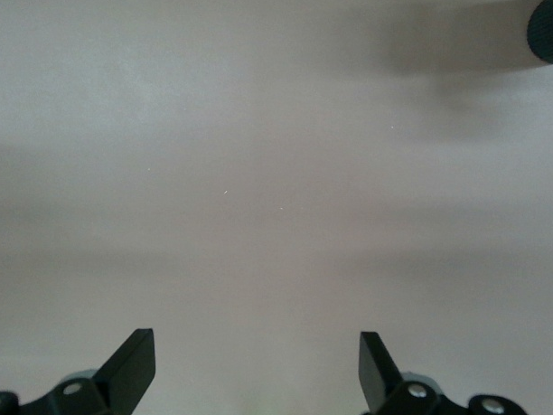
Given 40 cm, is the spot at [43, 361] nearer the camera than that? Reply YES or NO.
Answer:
NO
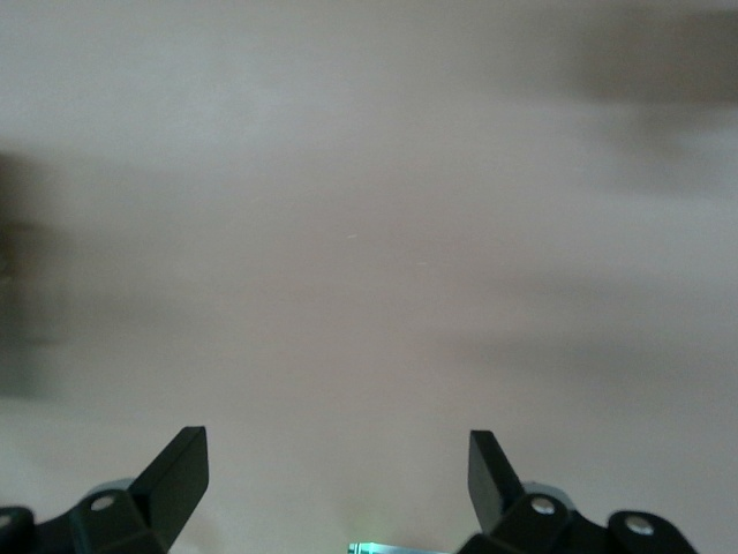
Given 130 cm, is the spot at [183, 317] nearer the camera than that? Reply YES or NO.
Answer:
YES
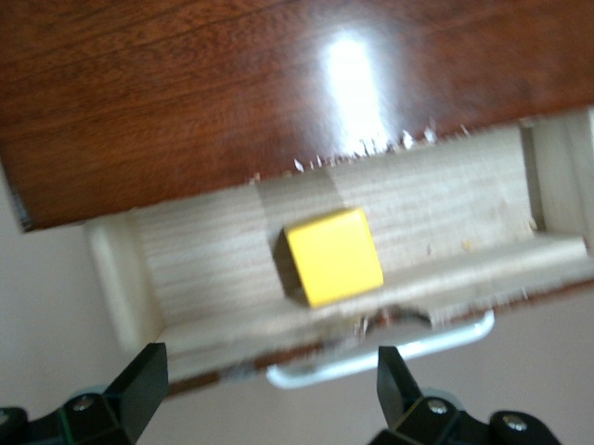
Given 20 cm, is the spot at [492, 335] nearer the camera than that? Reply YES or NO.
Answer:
NO
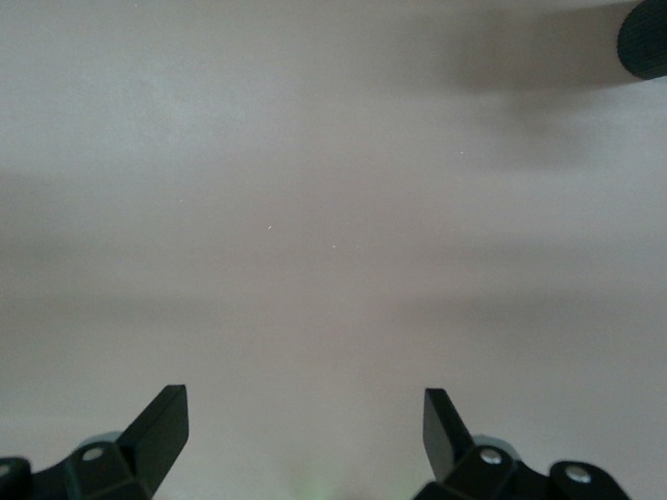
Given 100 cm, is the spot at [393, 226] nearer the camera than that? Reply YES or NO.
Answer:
YES
